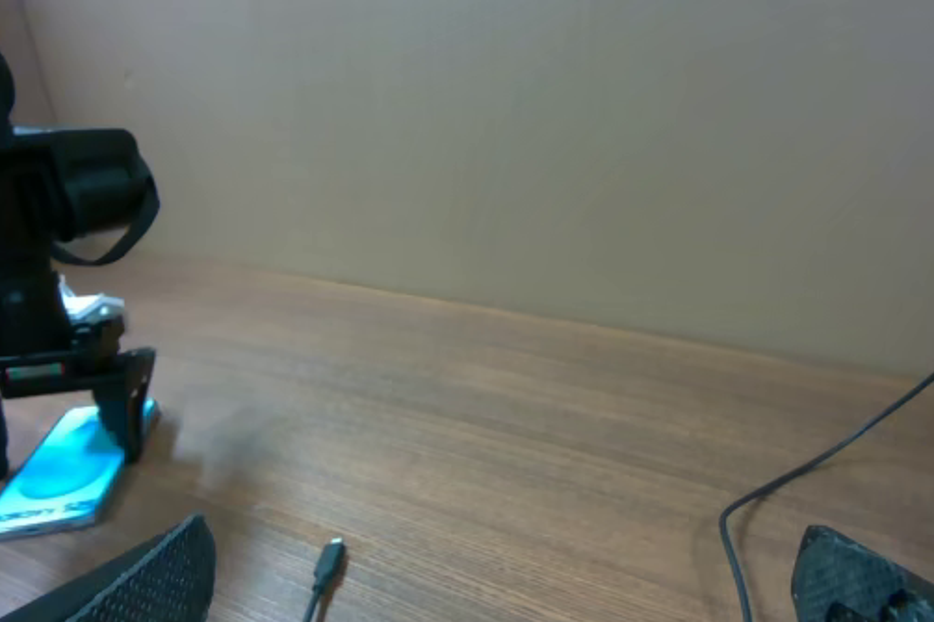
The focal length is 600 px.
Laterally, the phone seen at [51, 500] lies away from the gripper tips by 0.287 metres left.
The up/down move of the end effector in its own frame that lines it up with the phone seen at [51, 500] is 0.180 metres down.
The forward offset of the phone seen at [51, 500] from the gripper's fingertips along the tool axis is 0.224 metres.
